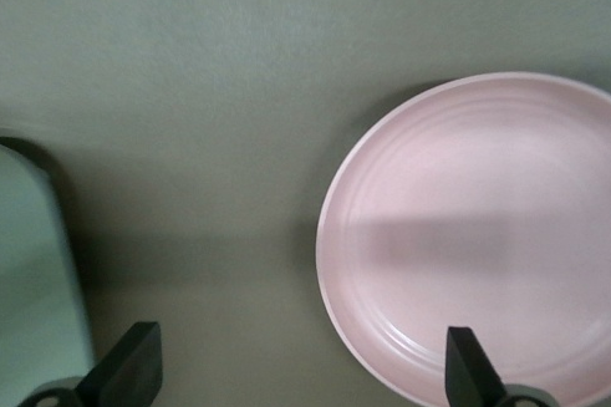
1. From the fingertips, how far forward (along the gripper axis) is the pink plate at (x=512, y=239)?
118 mm
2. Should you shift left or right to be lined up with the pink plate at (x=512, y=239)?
right
